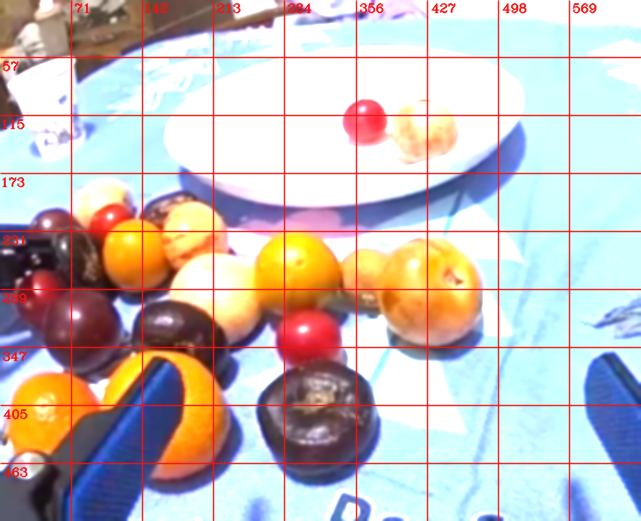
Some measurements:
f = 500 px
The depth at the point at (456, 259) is 19.3 centimetres.
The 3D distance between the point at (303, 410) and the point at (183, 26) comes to 138.9 centimetres.
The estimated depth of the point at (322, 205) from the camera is 26.8 centimetres.
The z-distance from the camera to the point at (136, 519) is 15.8 centimetres.
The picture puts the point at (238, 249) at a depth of 28.0 centimetres.
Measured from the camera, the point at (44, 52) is 124.5 centimetres away.
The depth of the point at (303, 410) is 16.5 centimetres.
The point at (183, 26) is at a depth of 129.0 centimetres.
